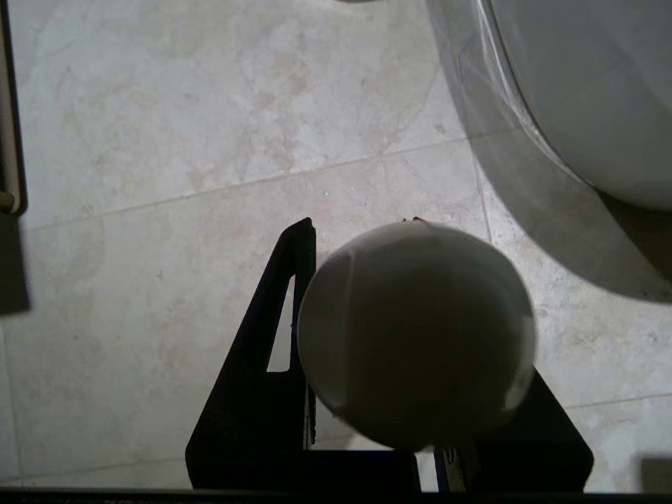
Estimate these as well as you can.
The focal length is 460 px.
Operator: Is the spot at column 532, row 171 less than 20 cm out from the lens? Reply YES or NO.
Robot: NO
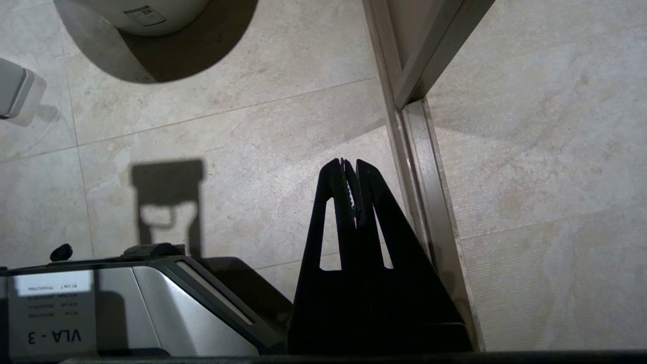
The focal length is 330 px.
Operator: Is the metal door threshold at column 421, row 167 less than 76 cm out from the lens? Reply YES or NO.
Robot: YES
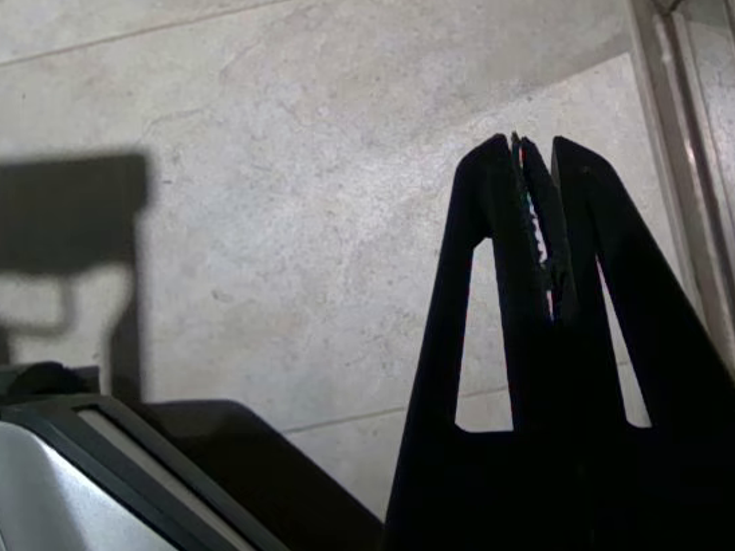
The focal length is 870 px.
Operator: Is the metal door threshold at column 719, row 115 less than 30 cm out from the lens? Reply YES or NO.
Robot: NO
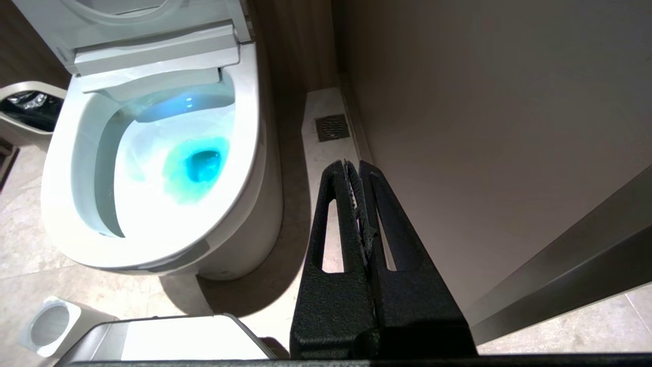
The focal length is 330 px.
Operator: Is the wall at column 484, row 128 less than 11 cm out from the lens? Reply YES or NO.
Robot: NO
